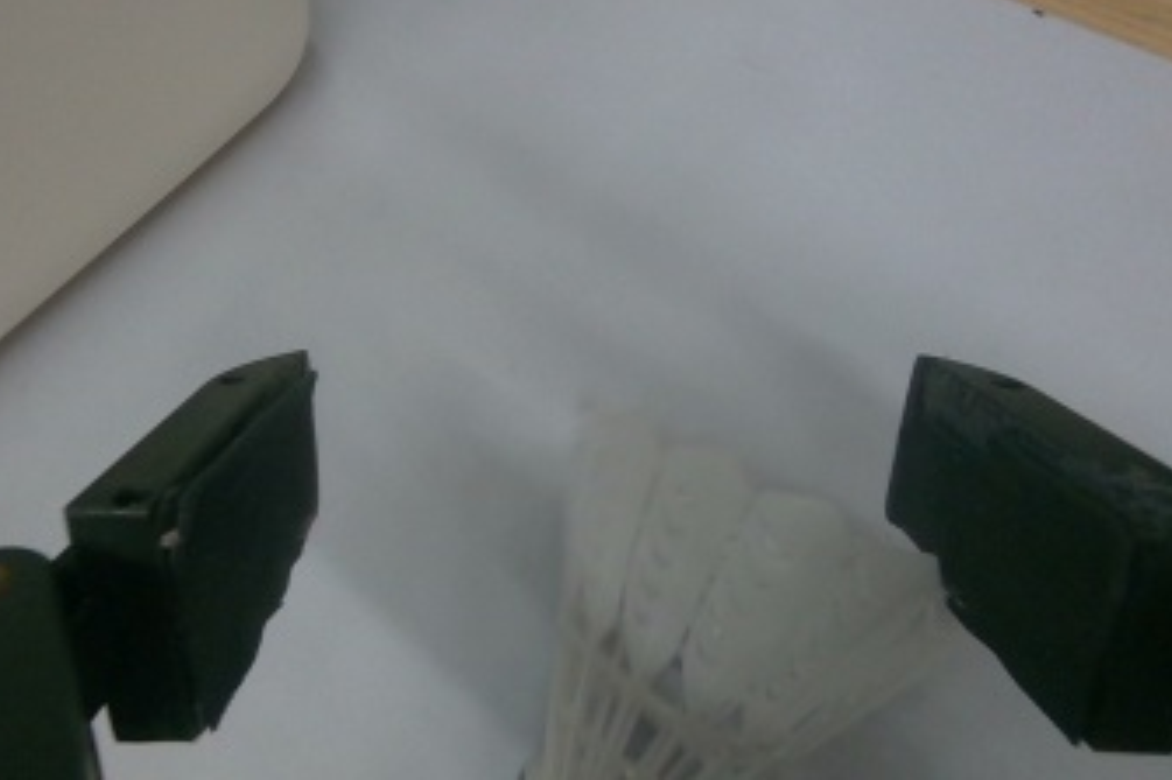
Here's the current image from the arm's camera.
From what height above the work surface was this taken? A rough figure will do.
15 centimetres
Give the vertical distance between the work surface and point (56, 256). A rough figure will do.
2 centimetres
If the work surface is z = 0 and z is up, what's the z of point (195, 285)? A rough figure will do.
0 centimetres
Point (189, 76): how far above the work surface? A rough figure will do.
3 centimetres
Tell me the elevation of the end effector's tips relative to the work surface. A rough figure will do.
4 centimetres
